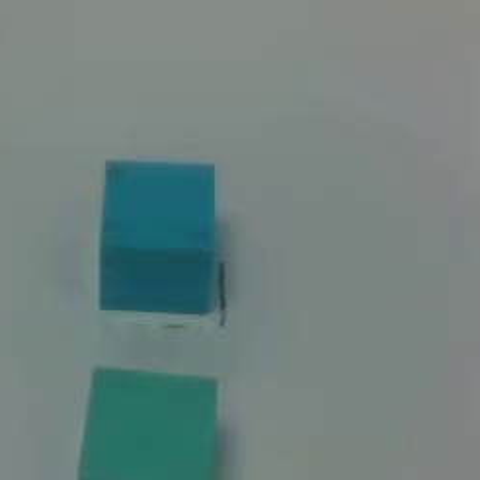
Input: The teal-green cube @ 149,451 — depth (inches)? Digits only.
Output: 14.4
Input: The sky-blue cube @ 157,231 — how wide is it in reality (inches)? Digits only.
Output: 1.6
